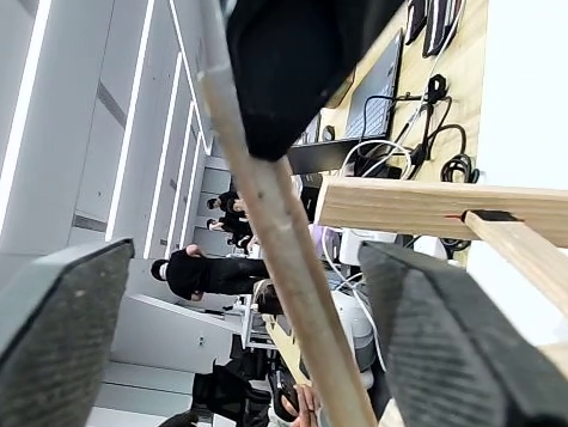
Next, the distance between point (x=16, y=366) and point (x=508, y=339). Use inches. 2.9 inches
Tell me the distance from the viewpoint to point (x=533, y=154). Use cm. 41.5 centimeters
